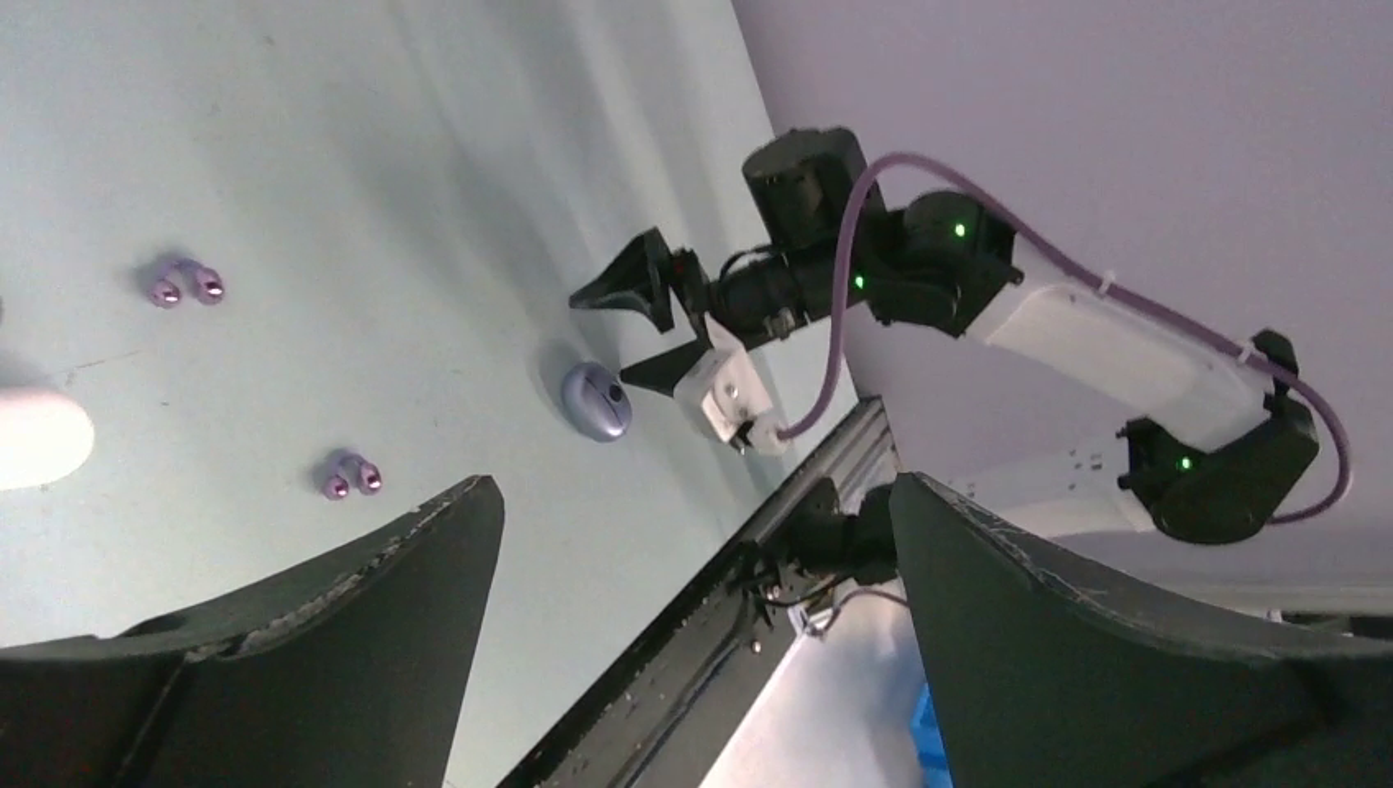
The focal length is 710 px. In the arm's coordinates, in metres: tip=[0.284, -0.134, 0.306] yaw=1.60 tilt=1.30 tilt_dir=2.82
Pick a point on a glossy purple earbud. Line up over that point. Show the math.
Glossy purple earbud: at (201, 274)
Where the gripper would land: (206, 542)
Gap right in the image ~ -0.025 m
Gap up in the image ~ 0.125 m
Image right, in the arm's axes = (cos(yaw), sin(yaw)) = (cos(1.60), sin(1.60)) = (-0.029, 1.000)
Image up, in the arm's axes = (-sin(yaw), cos(yaw)) = (-1.000, -0.029)
Move = gap right * image right + gap up * image up = -0.025 * (-0.029, 1.000) + 0.125 * (-1.000, -0.029) = (-0.124, -0.029) m
New position = tip + move = (0.284, -0.134) + (-0.124, -0.029) = (0.160, -0.163) m
Length of the move = sqrt((-0.124)**2 + (-0.029)**2) = 0.127 m
Lined up before moving (within 0.02 m)? 0.127 >= 0.02, so no
